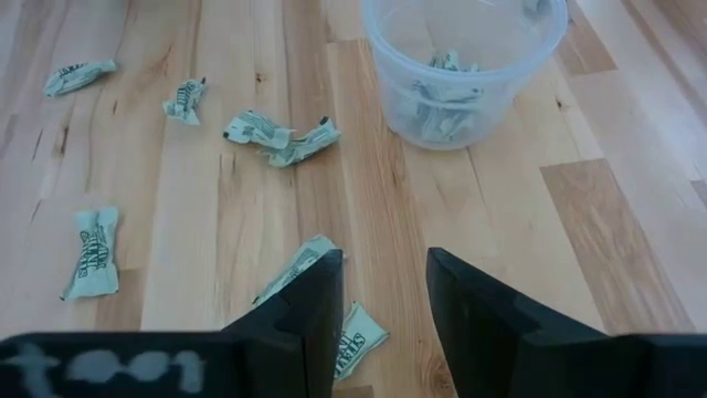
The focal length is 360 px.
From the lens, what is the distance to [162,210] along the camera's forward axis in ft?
0.80

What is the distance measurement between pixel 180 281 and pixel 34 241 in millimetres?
111

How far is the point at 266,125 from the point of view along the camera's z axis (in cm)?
24.9

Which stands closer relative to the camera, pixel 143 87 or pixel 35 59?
pixel 143 87

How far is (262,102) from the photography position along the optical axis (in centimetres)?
28.0

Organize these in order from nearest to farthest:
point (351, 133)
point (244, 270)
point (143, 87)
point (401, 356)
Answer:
point (401, 356), point (244, 270), point (351, 133), point (143, 87)

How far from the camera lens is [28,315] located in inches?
8.50

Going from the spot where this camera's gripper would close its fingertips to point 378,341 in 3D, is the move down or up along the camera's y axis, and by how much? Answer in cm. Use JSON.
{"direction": "down", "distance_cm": 5.7}

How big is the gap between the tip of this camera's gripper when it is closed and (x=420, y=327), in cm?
10.8

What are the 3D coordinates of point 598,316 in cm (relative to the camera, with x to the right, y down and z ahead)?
(13.5, 6.4, 19.7)

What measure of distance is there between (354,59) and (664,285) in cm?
26.0

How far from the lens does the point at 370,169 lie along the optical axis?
24.7 cm

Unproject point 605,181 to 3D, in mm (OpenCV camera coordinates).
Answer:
(164, -14, 233)

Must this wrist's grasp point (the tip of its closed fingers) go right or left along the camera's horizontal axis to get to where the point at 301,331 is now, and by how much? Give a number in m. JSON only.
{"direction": "left", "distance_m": 0.019}

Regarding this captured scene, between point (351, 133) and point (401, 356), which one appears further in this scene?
point (351, 133)

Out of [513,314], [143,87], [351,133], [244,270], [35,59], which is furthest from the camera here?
[35,59]

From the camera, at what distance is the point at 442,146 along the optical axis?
23.9cm

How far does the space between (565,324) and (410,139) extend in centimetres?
19.6

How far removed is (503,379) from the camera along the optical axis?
0.211ft

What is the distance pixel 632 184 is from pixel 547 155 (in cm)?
5.5

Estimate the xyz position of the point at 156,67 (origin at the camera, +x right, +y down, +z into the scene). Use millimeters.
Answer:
(-171, -115, 303)

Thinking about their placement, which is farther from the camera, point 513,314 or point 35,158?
point 35,158

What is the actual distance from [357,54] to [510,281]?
0.21 m

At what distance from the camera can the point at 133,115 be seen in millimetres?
282

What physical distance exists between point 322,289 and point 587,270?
0.643 feet

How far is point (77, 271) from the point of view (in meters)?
0.22

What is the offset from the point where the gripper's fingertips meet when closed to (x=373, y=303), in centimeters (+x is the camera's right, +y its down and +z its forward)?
(0.0, 3.9, 9.8)
